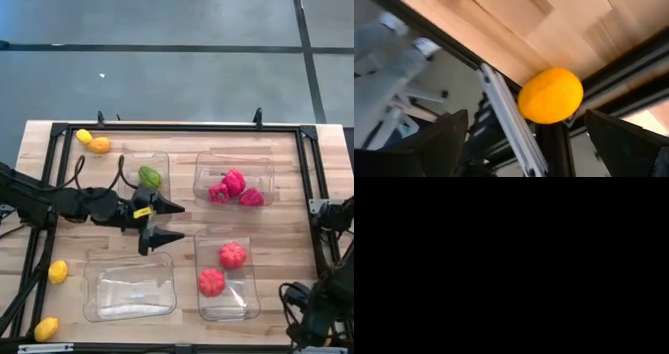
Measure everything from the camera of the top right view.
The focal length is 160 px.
The approach-axis offset between the TCP and the dark frame rail at x=629, y=74 is 0.072 meters.
The approach-axis offset between the TCP and the orange fruit at x=551, y=96 is 0.066 meters.
To bring the tool in line with the orange fruit at x=551, y=96, nudge it right.
In my own camera frame, to point at the dark frame rail at x=629, y=74 I have to go up.
The side offset from the fingertips to the dark frame rail at x=629, y=74 works out to 0.115 meters right.
